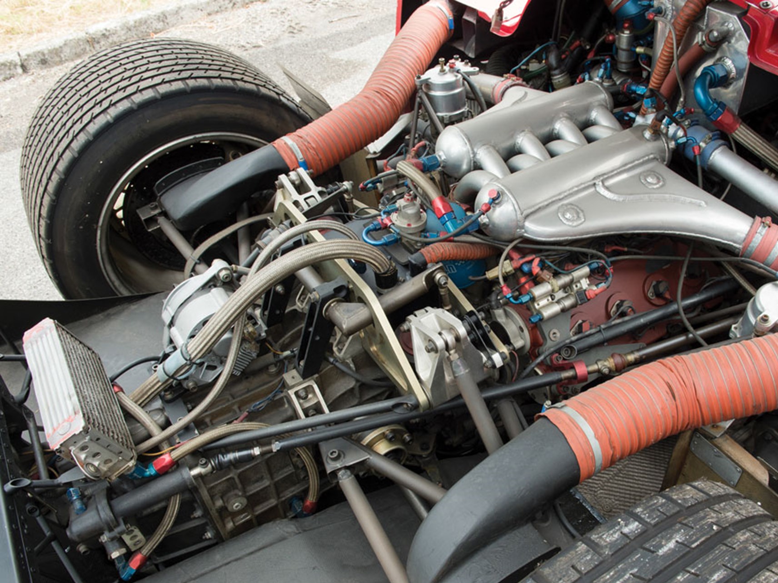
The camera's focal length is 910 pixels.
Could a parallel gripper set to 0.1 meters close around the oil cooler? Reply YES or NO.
NO.
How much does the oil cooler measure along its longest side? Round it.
Roughly 0.3 meters.
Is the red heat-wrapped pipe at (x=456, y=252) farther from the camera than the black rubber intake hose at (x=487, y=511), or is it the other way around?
The red heat-wrapped pipe.
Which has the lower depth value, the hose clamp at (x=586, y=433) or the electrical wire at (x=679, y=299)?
The hose clamp.
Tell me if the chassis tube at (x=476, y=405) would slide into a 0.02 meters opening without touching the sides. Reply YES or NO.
NO.
